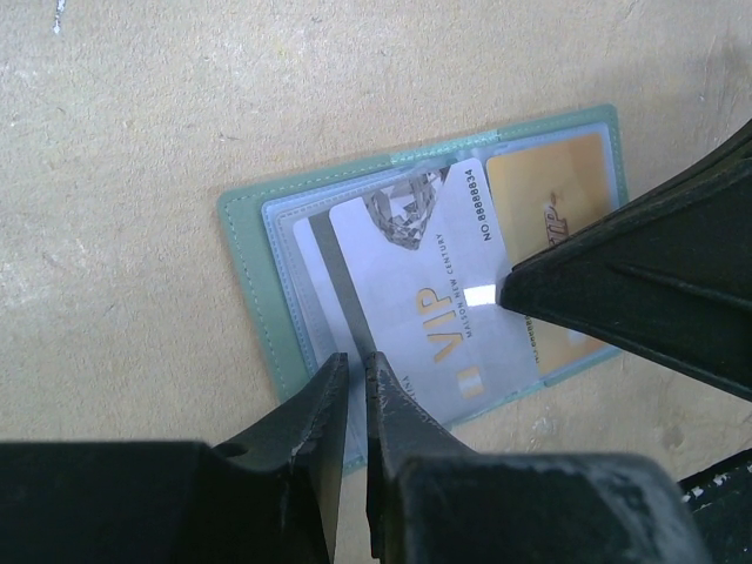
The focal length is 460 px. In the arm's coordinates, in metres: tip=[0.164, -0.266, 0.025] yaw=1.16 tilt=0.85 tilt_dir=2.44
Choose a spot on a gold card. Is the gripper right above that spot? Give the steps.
Gold card: at (552, 188)
Where the gripper would land: (346, 356)
Error right in the image ~ 0.082 m
Error up in the image ~ 0.063 m
Image right, in the arm's axes = (cos(yaw), sin(yaw)) = (cos(1.16), sin(1.16)) = (0.399, 0.917)
Image up, in the arm's axes = (-sin(yaw), cos(yaw)) = (-0.917, 0.399)
Move = error right * image right + error up * image up = 0.082 * (0.399, 0.917) + 0.063 * (-0.917, 0.399) = (-0.025, 0.100) m
Target = tip + move = (0.164, -0.266) + (-0.025, 0.100) = (0.139, -0.166) m
Length of the move = sqrt((-0.025)**2 + 0.100**2) = 0.103 m
Lined up (within 0.02 m)? 0.103 >= 0.02, so no
